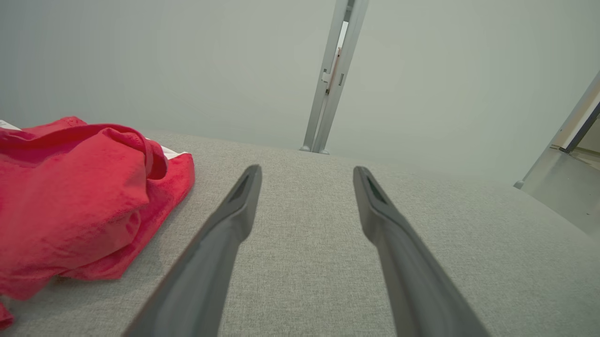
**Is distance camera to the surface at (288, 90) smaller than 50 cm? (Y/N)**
N

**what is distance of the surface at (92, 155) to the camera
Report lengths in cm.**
~16.6 cm

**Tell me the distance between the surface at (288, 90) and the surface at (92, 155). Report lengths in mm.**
~601 mm

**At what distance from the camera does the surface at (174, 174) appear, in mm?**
~269 mm

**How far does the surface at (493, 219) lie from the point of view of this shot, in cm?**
~39.6 cm

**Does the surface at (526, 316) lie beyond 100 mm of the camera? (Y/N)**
Y

